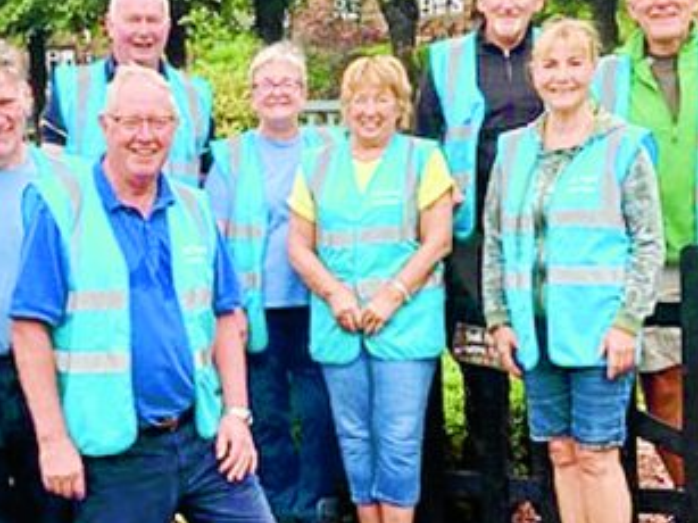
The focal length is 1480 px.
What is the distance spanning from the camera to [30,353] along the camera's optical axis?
386 cm

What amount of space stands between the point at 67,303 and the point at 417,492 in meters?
1.49

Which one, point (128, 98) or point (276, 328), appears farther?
point (276, 328)

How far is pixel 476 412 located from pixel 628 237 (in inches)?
44.3

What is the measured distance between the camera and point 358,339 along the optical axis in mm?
4758

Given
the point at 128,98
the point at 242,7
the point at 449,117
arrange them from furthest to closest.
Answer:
the point at 242,7 → the point at 449,117 → the point at 128,98

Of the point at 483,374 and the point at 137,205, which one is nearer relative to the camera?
the point at 137,205

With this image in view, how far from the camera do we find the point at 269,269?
5053mm

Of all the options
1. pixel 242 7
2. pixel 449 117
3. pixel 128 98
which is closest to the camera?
pixel 128 98

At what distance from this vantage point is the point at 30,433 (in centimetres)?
417

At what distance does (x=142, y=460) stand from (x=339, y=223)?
45.5 inches

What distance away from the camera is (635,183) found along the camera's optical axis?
445 cm

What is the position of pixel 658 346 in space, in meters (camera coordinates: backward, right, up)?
(-4.95, 1.03, -0.28)

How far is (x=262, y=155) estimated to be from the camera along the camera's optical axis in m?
5.08

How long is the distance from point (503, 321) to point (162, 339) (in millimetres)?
1213

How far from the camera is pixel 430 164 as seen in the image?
15.7ft

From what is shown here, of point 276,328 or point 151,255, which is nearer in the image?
point 151,255

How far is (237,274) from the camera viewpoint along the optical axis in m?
4.57

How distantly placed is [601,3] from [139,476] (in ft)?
60.7

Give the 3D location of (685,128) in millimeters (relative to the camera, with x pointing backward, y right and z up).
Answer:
(-4810, 1084, 429)

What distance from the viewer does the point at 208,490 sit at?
413 centimetres

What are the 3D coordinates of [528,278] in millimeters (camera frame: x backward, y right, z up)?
(-4542, 549, -53)

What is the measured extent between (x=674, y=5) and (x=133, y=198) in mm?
1895
